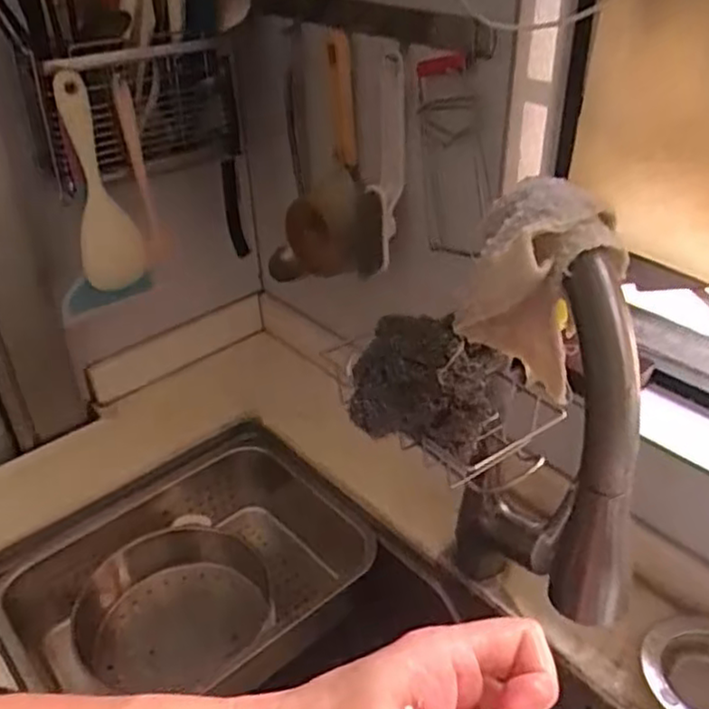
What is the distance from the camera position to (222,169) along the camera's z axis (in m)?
0.840

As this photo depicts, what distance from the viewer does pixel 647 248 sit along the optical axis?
1.929 ft

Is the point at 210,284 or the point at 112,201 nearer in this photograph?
the point at 112,201

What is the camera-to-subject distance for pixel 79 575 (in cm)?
79.8

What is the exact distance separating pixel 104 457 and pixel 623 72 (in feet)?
2.228

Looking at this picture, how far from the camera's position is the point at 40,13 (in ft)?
1.897

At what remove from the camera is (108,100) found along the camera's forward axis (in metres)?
0.677

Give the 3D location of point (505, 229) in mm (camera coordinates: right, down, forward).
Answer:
(87, -72, 409)

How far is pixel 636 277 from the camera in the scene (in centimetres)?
83.3

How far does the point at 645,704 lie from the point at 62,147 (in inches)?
27.97

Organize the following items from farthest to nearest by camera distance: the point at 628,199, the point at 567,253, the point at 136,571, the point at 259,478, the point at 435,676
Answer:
the point at 259,478 → the point at 136,571 → the point at 628,199 → the point at 567,253 → the point at 435,676

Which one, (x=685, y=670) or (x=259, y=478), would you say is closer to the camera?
(x=685, y=670)

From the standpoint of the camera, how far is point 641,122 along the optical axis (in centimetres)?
58.2

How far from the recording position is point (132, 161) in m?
0.736

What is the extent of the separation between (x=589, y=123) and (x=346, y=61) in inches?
10.92

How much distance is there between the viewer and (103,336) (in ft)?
2.915

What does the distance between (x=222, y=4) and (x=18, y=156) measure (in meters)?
0.301

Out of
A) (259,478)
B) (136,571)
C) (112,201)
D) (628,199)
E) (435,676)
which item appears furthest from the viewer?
(259,478)

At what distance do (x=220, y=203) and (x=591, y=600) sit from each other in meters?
0.652

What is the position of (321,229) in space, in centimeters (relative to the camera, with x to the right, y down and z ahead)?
(-3.7, -13.9, 79.3)

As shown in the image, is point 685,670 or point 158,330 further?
point 158,330

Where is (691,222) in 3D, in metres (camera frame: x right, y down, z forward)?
(0.263, -0.104, 0.558)

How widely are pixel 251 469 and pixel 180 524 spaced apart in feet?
0.381
